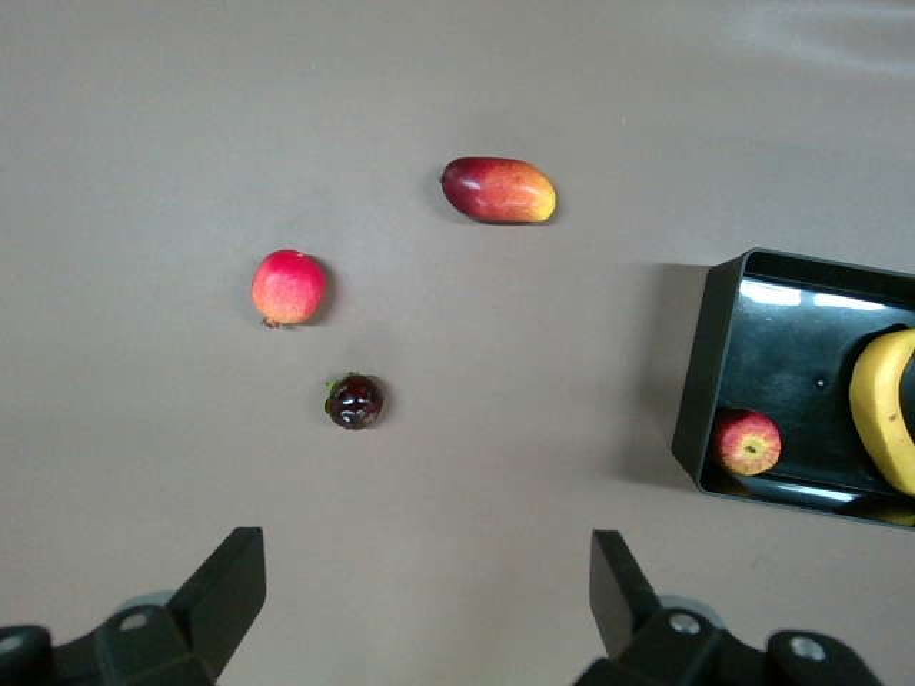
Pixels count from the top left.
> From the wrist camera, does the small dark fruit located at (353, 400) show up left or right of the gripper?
Should be left.
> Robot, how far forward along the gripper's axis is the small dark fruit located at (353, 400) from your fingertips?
About 42.8cm.
